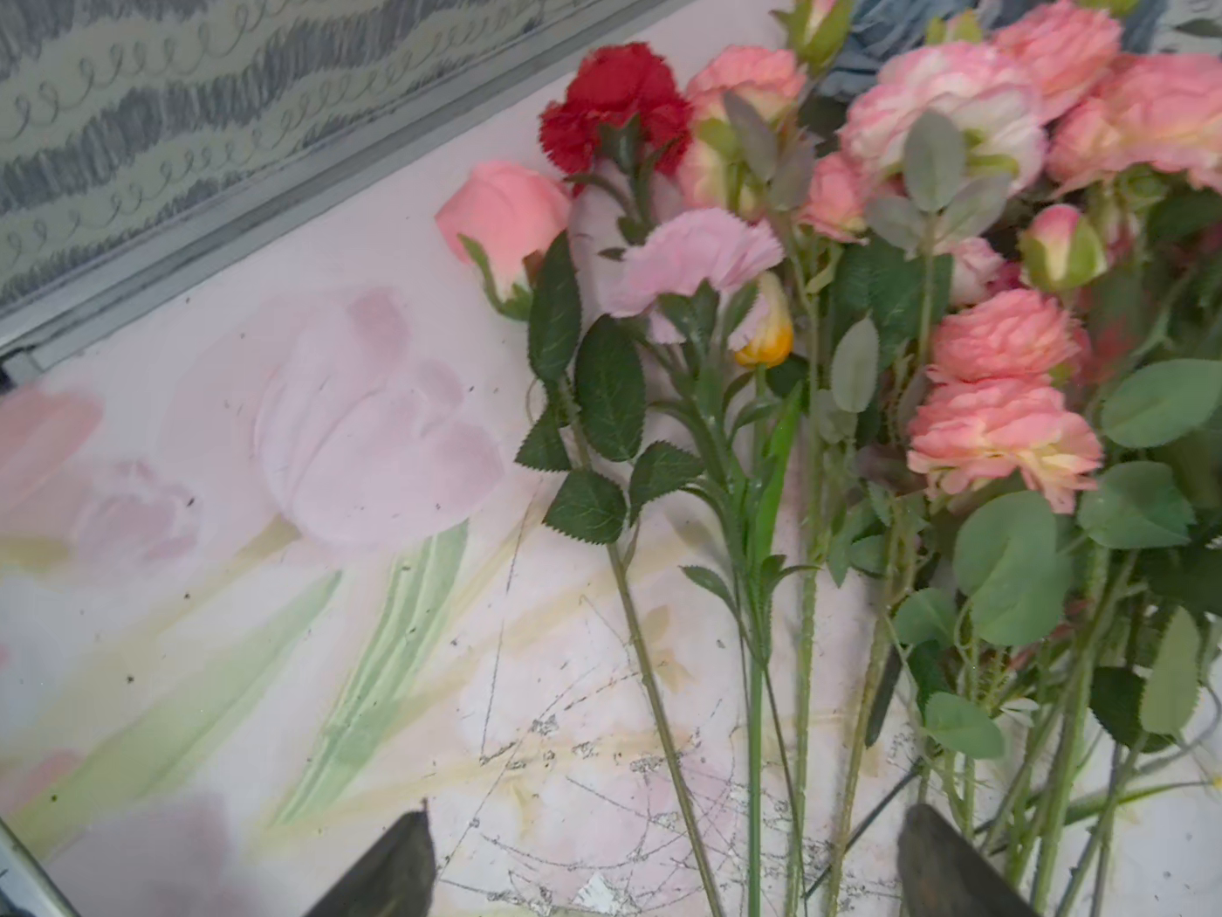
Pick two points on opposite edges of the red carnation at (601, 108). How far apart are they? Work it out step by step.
Real size ~ 6.2 cm
Endpoints: (546, 108), (689, 108)
Size in pixels = 689 - 546 = 143 px
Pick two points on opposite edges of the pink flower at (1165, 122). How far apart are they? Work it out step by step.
Real size ~ 4.4 cm
Endpoints: (1165, 54), (1165, 171)
Size in pixels = 171 - 54 = 117 px
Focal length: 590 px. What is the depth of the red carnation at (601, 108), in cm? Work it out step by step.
Depth = focal length * real size / size in pixels = 590 * 6.2 / 143 = 25.6 cm
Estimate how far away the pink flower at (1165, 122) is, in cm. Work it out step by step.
Depth = focal length * real size / size in pixels = 590 * 4.4 / 117 = 22.2 cm
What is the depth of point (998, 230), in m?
0.283
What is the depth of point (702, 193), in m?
0.279
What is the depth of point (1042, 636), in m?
0.243
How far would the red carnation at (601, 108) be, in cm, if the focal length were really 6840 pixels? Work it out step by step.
Depth = focal length * real size / size in pixels = 6840 * 6.2 / 143 = 296.6 cm
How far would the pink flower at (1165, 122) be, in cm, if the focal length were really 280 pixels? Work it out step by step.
Depth = focal length * real size / size in pixels = 280 * 4.4 / 117 = 10.5 cm
